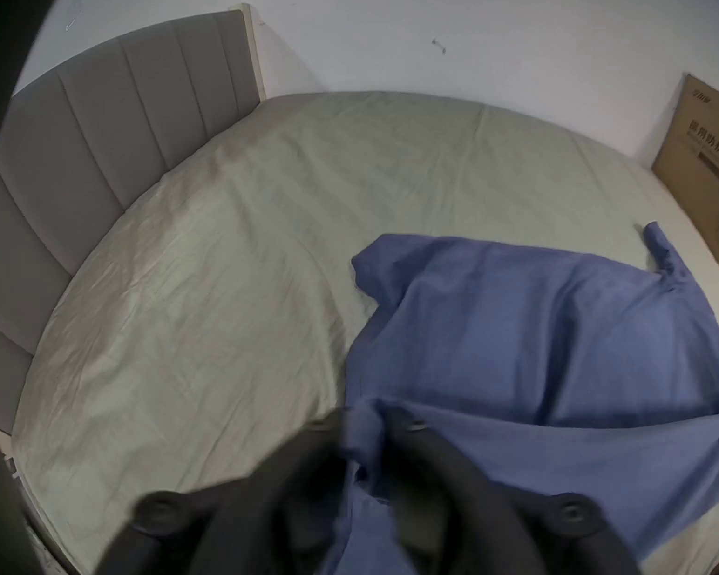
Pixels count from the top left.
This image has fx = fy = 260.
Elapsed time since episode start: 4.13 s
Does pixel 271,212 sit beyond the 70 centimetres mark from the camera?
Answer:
no
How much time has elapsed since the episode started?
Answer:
4.13 s have elapsed since the episode started.
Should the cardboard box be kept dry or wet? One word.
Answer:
Dry
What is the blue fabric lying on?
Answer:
The blue fabric is lying on the bed's pale green sheet.
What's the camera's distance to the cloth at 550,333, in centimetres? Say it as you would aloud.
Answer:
seventeen centimetres
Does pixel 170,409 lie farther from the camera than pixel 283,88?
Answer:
no
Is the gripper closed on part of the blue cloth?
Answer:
Yes, it's pinching it.
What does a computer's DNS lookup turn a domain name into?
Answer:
An IP address
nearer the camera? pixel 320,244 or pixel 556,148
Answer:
pixel 320,244
